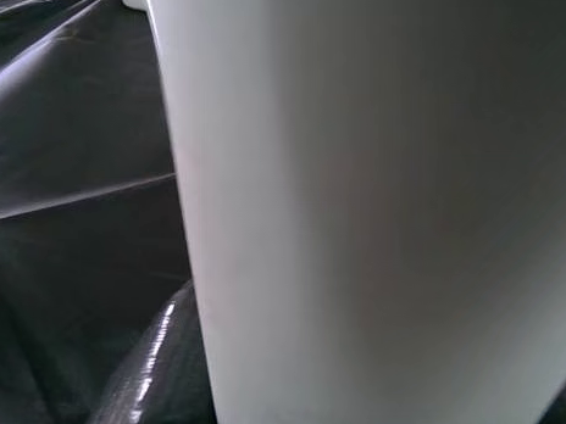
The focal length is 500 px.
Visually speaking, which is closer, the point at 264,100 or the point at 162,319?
the point at 264,100

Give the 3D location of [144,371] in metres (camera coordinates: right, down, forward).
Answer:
(-0.017, 0.020, 0.061)

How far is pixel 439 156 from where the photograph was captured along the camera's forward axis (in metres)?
0.04

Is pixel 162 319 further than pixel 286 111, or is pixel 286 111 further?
pixel 162 319

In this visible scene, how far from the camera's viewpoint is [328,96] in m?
0.04

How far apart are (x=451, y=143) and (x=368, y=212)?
1.0cm

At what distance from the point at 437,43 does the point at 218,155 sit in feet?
0.08

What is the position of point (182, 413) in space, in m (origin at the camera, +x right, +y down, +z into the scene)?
(-0.012, 0.023, 0.057)

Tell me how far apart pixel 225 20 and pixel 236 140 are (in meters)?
0.01

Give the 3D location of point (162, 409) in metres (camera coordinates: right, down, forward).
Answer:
(-0.014, 0.023, 0.057)

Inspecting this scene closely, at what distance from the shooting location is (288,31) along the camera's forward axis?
0.144ft

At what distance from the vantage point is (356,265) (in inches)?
2.01

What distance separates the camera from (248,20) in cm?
4.5

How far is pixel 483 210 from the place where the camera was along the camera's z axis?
0.155 ft

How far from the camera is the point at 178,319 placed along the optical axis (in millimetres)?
67

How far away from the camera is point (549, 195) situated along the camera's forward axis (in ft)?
0.15

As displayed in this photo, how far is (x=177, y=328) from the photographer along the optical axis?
2.58 inches

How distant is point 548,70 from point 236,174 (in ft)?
0.10

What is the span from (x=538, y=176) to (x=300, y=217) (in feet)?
0.08

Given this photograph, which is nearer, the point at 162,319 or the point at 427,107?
the point at 427,107
